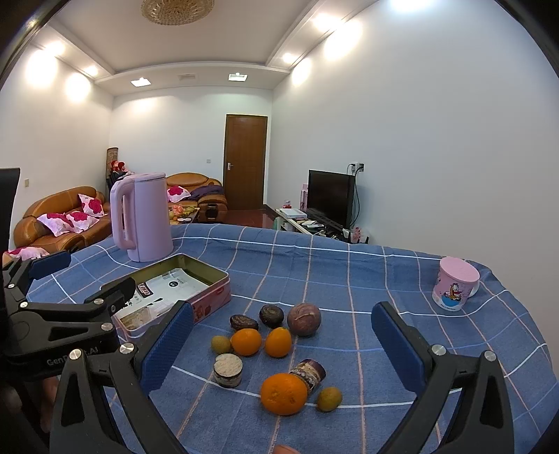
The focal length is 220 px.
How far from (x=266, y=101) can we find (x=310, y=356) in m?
4.860

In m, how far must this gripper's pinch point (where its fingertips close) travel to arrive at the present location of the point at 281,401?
0.118

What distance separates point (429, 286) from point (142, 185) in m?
0.712

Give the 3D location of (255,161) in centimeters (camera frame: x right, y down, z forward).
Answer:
(-55.0, -167.1, 430.1)

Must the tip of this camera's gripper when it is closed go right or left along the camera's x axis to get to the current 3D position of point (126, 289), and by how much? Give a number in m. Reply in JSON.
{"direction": "left", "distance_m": 0.117}

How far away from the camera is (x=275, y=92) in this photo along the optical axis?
147.74 inches

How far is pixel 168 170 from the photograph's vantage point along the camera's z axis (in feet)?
12.249

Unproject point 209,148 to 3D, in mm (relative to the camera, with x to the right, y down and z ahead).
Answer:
(-1465, -1854, 3887)

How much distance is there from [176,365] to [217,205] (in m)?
3.275

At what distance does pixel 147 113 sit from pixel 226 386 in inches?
192.64

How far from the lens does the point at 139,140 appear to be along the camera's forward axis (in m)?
3.327

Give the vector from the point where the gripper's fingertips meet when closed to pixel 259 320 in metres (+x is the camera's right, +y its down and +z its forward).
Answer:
(-0.036, 0.088, 0.190)

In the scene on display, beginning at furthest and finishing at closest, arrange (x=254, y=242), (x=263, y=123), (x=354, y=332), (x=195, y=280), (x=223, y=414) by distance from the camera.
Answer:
(x=263, y=123), (x=254, y=242), (x=195, y=280), (x=354, y=332), (x=223, y=414)

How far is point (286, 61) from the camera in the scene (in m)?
2.597

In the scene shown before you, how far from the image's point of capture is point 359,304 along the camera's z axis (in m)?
0.368

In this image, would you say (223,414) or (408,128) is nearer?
(223,414)

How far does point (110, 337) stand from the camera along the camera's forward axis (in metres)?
0.076

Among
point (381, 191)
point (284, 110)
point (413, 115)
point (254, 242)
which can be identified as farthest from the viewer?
point (284, 110)

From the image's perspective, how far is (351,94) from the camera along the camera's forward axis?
1.614 meters

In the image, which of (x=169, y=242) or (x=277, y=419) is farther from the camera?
(x=169, y=242)

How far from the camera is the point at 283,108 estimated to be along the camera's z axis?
131.18 inches

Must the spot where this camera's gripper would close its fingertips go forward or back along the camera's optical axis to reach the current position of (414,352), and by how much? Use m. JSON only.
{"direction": "back", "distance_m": 0.068}

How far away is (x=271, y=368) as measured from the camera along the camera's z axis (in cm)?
23.0

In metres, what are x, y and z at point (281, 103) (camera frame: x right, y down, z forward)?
(-0.004, -2.550, 3.434)

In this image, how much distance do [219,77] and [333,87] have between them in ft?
8.643

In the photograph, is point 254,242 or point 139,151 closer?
point 254,242

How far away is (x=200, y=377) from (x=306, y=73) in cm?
338.3
